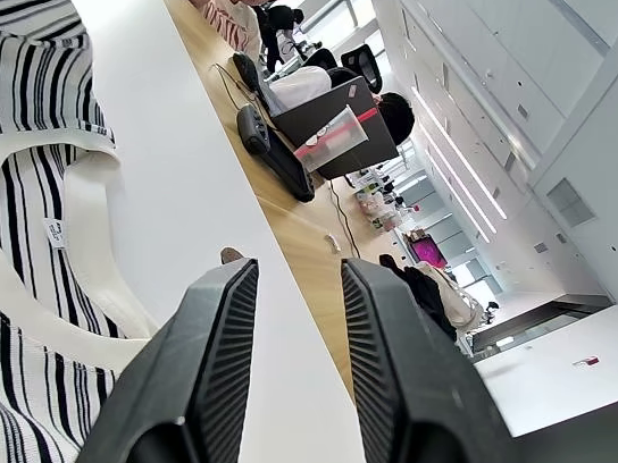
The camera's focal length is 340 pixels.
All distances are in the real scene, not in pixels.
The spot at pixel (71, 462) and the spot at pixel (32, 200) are 5.1 inches apart.
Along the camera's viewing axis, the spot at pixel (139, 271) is 8.7 inches out.
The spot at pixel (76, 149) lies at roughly 8.6 inches from the camera.
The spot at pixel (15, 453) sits 4.5 inches from the camera.
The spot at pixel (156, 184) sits 11.5 inches from the camera.
